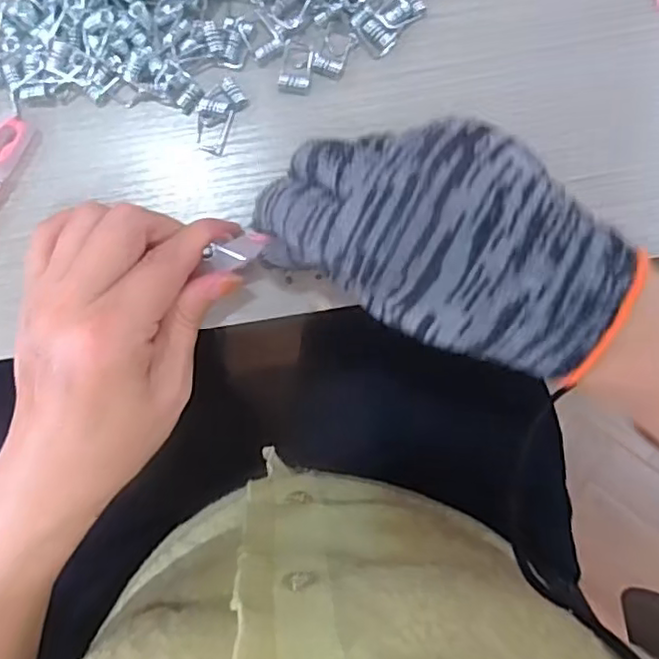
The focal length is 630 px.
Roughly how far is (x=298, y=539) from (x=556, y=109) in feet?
0.808

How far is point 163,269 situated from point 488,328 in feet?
0.399

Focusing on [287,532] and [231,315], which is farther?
[287,532]

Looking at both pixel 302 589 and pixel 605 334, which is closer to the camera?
pixel 605 334

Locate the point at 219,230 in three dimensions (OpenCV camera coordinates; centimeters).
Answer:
(-4.7, -4.2, 25.9)

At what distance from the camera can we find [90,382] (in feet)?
0.749

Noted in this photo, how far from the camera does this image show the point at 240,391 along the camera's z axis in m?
0.528

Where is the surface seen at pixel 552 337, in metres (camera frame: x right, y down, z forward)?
(0.073, 0.002, 0.219)

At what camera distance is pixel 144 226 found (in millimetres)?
244

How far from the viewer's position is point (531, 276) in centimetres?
21.2

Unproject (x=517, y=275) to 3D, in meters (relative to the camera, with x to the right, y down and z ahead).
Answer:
(0.061, -0.019, 0.211)

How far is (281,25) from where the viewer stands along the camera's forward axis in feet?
0.898

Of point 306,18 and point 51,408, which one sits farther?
point 306,18

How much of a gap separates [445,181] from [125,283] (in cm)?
12.3

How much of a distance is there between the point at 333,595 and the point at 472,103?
22.6 centimetres

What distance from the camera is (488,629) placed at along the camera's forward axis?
9.92 inches

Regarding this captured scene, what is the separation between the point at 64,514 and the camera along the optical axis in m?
0.253

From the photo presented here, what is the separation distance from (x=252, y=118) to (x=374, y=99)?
0.190 feet

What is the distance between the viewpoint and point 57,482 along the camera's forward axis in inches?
9.73

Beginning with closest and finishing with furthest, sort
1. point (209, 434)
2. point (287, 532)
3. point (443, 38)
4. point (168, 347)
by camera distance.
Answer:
1. point (168, 347)
2. point (443, 38)
3. point (287, 532)
4. point (209, 434)

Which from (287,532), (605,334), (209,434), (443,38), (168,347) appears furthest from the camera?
(209,434)

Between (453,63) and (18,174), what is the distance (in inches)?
8.24

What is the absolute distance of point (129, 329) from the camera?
227mm
